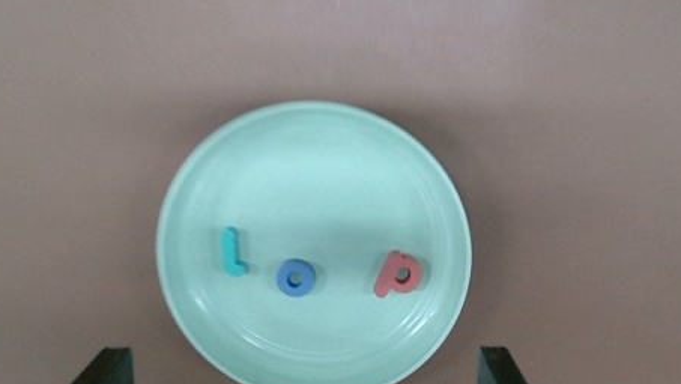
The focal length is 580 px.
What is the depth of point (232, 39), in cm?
37.3
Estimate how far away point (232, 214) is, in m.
0.39
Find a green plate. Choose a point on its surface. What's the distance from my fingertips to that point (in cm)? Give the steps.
Where the fingertips would meet: at (307, 359), depth ≈ 16.4 cm
Green plate: at (320, 184), depth ≈ 38.1 cm
Forward = object depth - fingertip depth = 38.1 - 16.4 = 21.7 cm
Right of the fingertips ≈ -0.5 cm
Down from the fingertips ≈ -3.3 cm
Total distance = sqrt(forward^2 + right^2 + down^2) = sqrt(21.7^2 + (-0.5)^2 + (-3.3)^2) = 22.0 cm
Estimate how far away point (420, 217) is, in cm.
37.9
